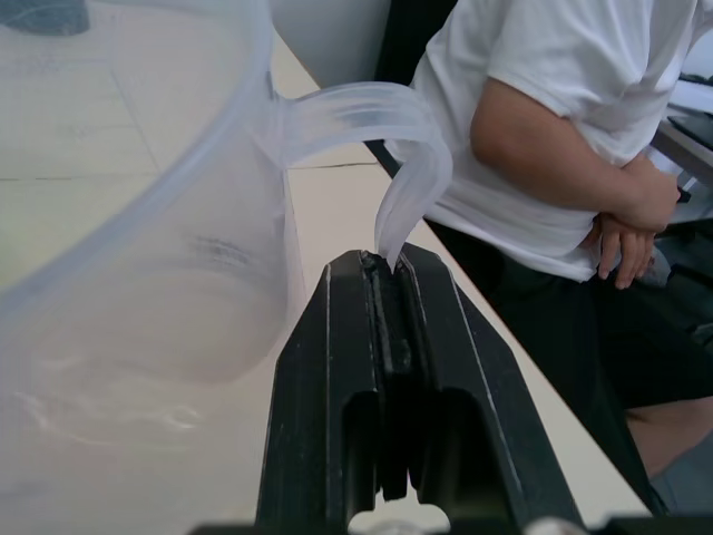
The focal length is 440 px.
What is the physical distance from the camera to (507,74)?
1.784ft

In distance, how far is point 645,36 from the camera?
19.62 inches

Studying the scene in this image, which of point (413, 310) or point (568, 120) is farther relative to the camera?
point (568, 120)

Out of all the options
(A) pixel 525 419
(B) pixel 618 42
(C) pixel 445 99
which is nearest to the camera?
(A) pixel 525 419

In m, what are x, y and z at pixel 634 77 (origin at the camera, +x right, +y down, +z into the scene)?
(0.320, -0.216, 0.508)

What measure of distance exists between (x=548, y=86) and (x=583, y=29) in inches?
2.64

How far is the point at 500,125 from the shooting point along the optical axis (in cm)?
55.9

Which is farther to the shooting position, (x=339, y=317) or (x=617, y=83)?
(x=617, y=83)

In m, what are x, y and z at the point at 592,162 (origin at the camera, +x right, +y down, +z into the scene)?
(0.302, -0.131, 0.567)

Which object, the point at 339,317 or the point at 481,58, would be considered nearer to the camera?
the point at 339,317

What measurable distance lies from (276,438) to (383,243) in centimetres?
3.9

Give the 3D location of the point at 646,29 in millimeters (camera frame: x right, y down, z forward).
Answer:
(325, -264, 494)

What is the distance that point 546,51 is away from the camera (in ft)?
1.740

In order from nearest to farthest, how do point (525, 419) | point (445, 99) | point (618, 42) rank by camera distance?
point (525, 419) → point (618, 42) → point (445, 99)

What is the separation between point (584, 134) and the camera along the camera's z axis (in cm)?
57.3

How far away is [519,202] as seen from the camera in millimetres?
634

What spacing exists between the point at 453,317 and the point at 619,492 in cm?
22.2

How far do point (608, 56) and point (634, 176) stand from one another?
182mm

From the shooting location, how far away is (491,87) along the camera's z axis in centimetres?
56.1

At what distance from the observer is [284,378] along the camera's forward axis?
61mm

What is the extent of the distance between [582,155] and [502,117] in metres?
0.113

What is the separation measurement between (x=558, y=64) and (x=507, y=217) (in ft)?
0.692

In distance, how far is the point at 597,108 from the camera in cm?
54.9
